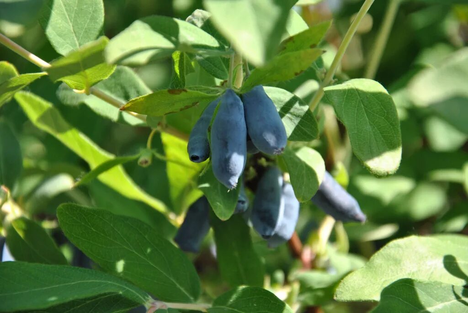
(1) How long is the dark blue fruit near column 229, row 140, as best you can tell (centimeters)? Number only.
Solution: 2.2
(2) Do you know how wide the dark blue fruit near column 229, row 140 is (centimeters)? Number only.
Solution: 0.8
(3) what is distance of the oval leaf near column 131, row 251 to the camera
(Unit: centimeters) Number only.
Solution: 24.4
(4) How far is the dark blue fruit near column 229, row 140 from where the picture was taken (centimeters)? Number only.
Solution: 20.4
